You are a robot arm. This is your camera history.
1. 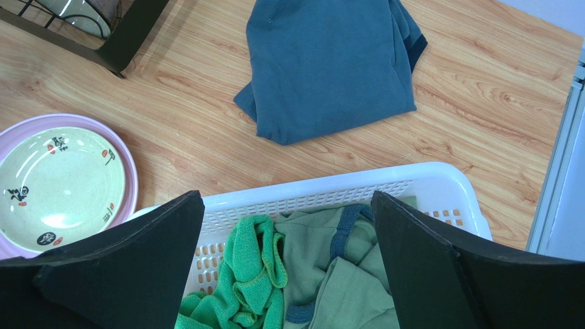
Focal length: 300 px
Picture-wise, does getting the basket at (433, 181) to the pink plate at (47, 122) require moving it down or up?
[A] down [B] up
B
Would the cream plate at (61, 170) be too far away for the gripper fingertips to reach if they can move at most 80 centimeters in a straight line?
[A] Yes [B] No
B
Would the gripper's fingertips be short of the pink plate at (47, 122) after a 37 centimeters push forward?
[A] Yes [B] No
B
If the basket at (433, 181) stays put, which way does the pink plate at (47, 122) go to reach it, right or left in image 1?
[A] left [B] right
B
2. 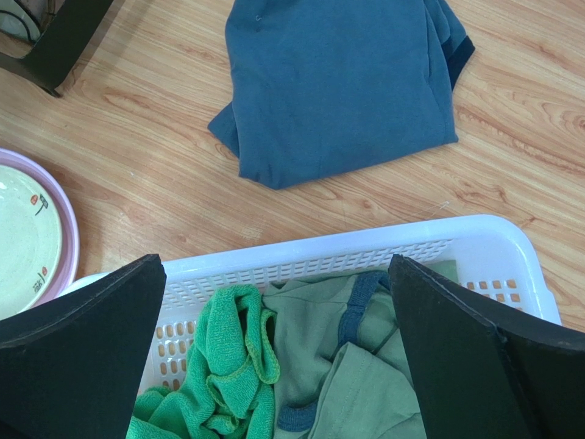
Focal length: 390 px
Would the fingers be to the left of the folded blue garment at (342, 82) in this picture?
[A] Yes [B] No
A
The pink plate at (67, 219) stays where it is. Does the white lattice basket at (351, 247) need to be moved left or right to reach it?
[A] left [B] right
A
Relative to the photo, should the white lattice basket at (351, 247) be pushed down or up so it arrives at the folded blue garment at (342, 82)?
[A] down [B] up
B
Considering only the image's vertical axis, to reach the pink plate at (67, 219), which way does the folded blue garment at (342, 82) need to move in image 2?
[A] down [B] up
A
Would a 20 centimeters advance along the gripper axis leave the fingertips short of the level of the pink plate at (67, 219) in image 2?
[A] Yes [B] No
B
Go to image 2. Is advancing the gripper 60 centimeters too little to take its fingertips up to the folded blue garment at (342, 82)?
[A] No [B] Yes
A
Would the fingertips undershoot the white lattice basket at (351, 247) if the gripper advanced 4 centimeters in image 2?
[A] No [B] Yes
B
